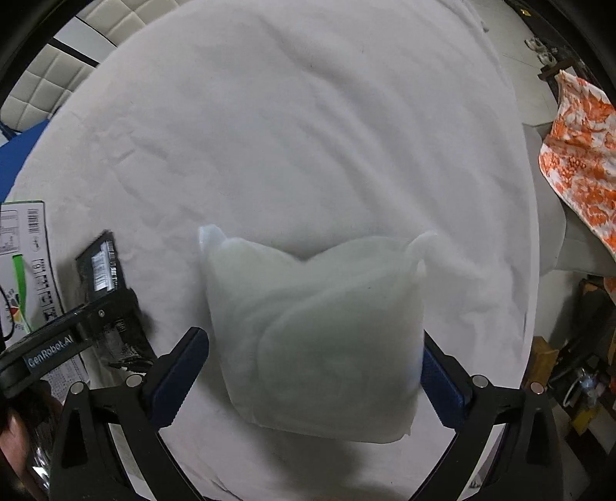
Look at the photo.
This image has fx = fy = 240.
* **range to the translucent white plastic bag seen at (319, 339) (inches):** 3.8
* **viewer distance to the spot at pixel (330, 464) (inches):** 6.0
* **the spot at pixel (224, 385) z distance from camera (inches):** 5.8
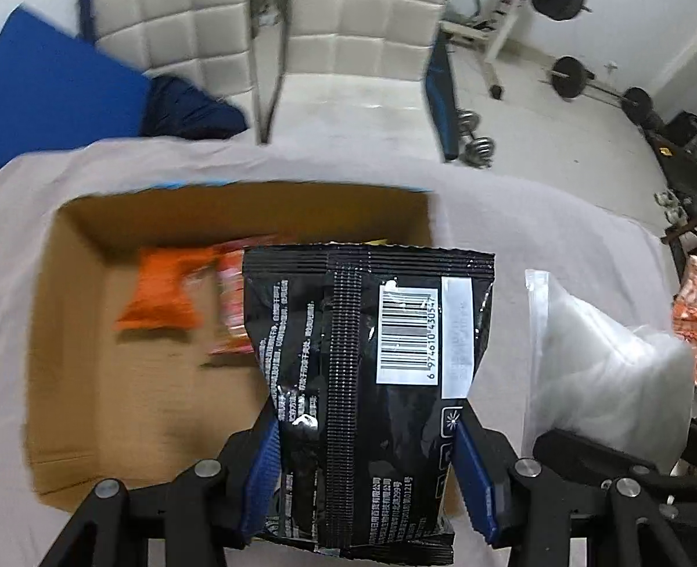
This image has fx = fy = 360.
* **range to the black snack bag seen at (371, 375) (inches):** 3.8
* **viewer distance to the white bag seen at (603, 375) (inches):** 4.1
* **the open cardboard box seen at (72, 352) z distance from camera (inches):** 9.8
